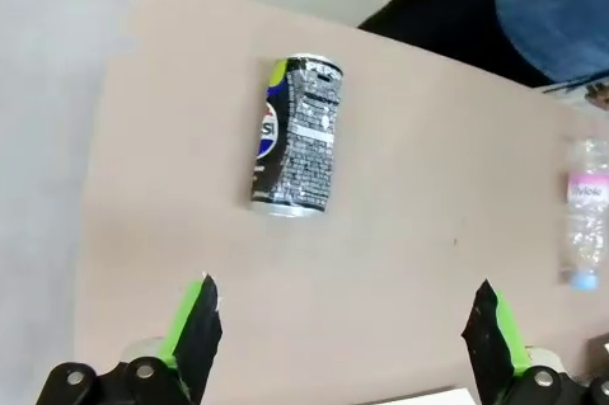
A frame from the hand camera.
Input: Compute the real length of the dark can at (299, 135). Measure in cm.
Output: 11.2cm
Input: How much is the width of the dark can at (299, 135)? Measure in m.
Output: 0.053m
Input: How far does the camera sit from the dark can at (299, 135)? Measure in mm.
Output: 314mm
